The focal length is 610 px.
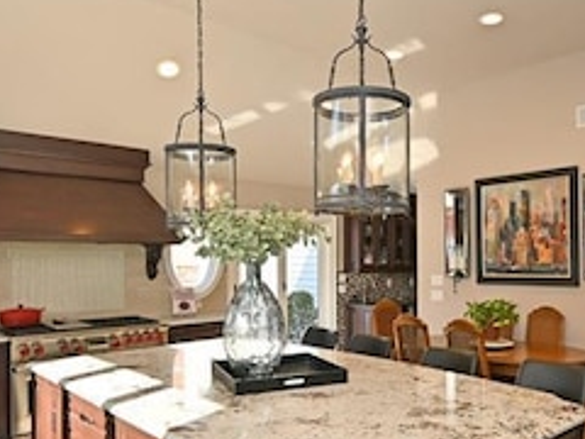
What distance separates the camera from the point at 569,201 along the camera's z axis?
195 inches

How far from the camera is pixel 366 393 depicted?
2.43m

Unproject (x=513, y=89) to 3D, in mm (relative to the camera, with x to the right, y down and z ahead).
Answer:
(1953, -1087, 5457)

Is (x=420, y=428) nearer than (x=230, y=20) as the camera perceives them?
Yes

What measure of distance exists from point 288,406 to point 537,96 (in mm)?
4073

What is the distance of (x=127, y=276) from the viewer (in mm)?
6139

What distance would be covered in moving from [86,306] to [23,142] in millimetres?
1502

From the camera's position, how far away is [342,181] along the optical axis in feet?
7.95

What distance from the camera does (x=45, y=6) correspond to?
4.31 m

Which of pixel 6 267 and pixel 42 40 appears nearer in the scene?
pixel 42 40

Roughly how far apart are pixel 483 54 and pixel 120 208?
3.35 metres

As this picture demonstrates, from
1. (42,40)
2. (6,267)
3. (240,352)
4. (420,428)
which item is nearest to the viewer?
(420,428)

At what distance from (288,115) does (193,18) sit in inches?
66.9

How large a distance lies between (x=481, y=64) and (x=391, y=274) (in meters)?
3.34

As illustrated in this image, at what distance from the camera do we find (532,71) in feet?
17.5

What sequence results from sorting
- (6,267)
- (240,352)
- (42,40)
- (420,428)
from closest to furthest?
(420,428)
(240,352)
(42,40)
(6,267)

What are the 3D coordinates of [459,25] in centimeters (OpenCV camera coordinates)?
(121, -131, 454)

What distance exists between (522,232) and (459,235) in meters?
0.65

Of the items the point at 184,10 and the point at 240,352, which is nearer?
the point at 240,352

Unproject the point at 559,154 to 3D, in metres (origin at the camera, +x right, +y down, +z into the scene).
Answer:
(2.25, -0.51, 5.09)

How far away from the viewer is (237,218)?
257 cm

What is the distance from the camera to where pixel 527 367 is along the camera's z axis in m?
2.84

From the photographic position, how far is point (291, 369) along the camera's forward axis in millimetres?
2714
